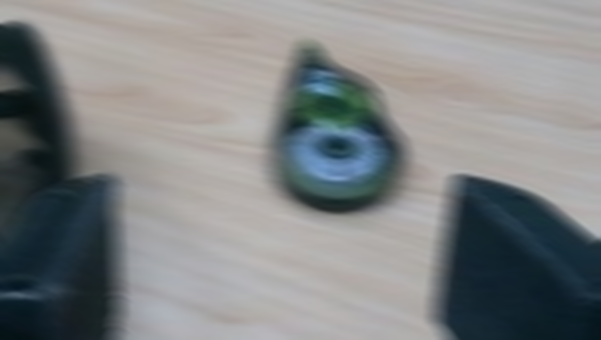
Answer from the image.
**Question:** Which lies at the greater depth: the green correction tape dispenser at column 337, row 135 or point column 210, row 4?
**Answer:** point column 210, row 4

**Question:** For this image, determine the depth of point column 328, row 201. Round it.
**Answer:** 0.26 meters

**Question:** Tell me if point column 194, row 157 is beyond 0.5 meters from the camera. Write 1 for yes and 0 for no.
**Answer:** 0

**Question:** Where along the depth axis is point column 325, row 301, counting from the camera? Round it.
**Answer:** 0.22 meters

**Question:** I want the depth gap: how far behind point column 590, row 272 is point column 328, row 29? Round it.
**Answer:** 0.27 meters

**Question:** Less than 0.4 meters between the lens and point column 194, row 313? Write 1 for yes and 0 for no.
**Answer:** 1

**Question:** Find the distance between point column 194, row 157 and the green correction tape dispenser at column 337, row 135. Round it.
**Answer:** 0.06 meters

